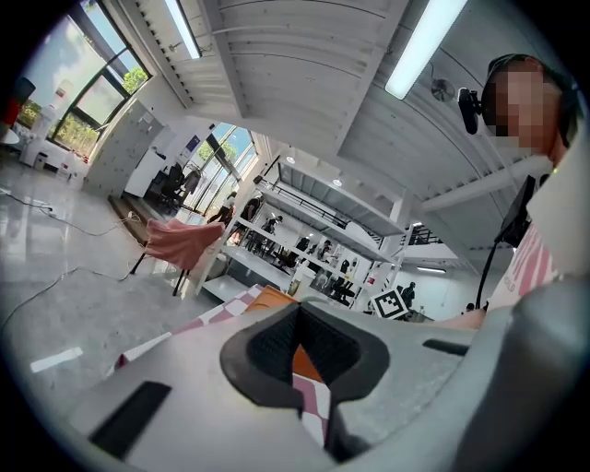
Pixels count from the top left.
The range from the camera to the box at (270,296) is forty-one centimetres.
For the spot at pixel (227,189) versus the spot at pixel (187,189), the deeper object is the spot at pixel (227,189).
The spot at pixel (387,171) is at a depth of two hundred five centimetres.
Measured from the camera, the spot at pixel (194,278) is one hundred sixty-five centimetres away.
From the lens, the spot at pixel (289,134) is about two hundred nineteen centimetres away.
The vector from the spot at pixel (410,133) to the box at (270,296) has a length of two hundred twenty-six centimetres.
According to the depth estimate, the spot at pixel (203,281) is one hundred thirty-seven centimetres from the camera.
